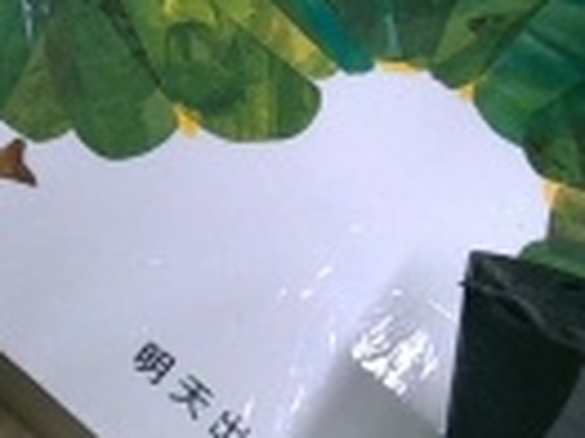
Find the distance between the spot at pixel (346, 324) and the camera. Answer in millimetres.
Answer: 112 mm.
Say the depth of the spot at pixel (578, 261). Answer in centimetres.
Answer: 13.0 cm.
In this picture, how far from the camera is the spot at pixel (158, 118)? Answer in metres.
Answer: 0.116 m.
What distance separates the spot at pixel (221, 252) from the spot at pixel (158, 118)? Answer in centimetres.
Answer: 1.8 cm.
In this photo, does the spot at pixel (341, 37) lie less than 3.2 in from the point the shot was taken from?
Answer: Nope.
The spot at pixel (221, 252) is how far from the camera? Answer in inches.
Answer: 4.3 in.
